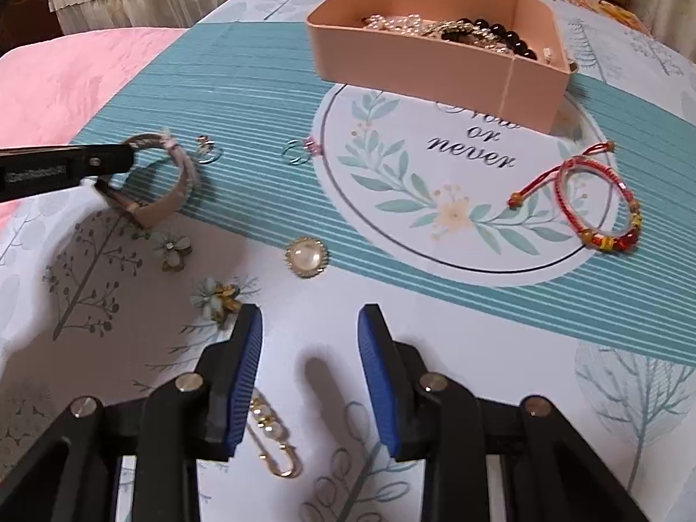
Query: At what distance from the camera does the pearl pin at 273,432 appear? A rough figure will do.
Result: 5 in
Query: How far apart are the round brooch at 304,257 and the pearl pin at 273,432 in real space, point to point? A rough figure will do.
Result: 3 in
